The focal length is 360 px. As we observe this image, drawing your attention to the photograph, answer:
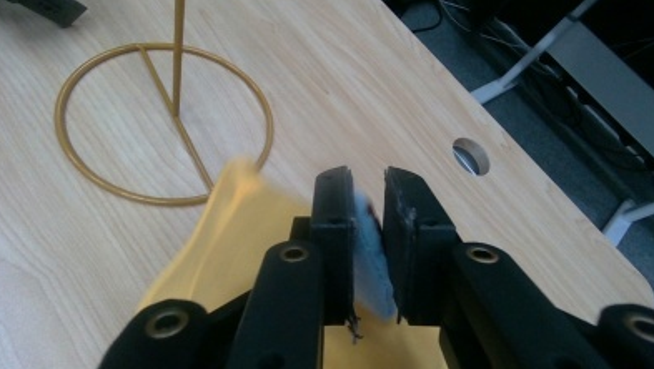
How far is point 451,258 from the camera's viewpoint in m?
0.07

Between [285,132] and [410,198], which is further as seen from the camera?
[285,132]

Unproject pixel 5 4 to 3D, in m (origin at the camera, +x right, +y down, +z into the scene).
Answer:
(-0.256, -0.144, 0.289)

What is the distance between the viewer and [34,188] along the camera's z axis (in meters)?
0.23

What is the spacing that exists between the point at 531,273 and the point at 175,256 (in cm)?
32.4

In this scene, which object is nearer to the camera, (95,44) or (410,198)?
(410,198)

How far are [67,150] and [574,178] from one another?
1.76 metres

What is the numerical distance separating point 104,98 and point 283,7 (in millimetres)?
224

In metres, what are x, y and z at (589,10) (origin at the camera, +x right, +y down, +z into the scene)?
(0.976, -0.646, 1.318)

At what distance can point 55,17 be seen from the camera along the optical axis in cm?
28.4

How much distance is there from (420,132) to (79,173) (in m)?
0.31

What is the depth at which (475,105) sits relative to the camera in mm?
450

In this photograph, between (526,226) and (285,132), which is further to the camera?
(526,226)

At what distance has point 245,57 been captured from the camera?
353 millimetres

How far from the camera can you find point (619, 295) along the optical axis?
1.249 feet

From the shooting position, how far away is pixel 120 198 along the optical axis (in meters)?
0.25

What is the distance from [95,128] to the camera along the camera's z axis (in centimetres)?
26.8

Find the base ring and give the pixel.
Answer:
(165, 122)
